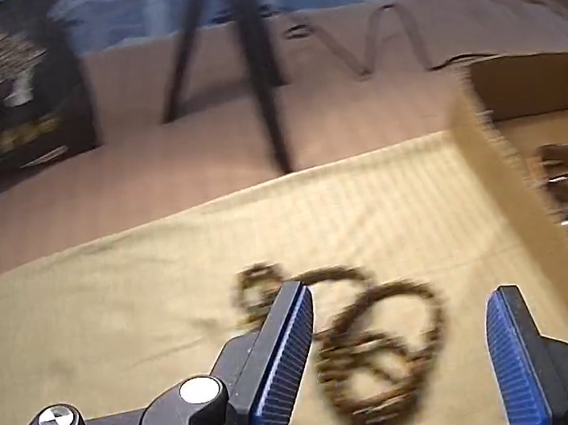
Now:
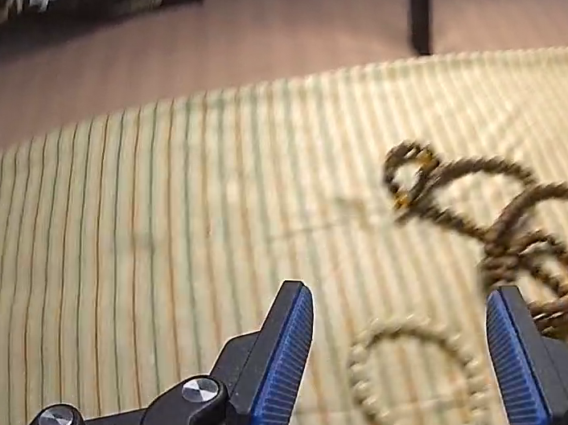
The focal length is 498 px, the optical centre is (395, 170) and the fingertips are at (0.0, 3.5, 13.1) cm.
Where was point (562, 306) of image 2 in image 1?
[393, 396]
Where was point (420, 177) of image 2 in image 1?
[264, 294]
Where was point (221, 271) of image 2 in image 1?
[114, 388]
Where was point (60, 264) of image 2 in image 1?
[1, 386]
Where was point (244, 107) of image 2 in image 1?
[125, 247]
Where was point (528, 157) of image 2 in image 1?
[370, 259]
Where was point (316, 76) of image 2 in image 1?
[182, 212]
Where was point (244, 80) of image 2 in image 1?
[126, 222]
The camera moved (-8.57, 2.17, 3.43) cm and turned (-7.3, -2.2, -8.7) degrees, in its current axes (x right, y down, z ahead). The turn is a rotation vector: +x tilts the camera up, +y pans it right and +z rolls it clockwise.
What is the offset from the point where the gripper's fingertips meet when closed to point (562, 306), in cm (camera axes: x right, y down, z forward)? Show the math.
Same point in image 1: (393, 396)
Lens distortion: too large to triangulate
Depth by eye ≈ 20.6 cm
Right of the camera ≈ 7.4 cm
Down from the camera ≈ 6.0 cm
From the fingertips = (right, down, depth) - fingertips = (7.4, 6.0, 20.6) - (0.0, 3.5, 13.1) = (7.4, 2.5, 7.5) cm
Would the fingertips close on that exact spot? no
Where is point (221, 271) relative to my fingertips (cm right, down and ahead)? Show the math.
Same point in image 1: (114, 388)
Lens distortion: too large to triangulate
Depth by eye ≈ 20.9 cm
Right of the camera ≈ -7.7 cm
Down from the camera ≈ 4.5 cm
From the fingertips = (right, down, depth) - fingertips = (-7.7, 4.5, 20.9) - (0.0, 3.5, 13.1) = (-7.7, 1.0, 7.8) cm
Would the fingertips close on that exact spot? no
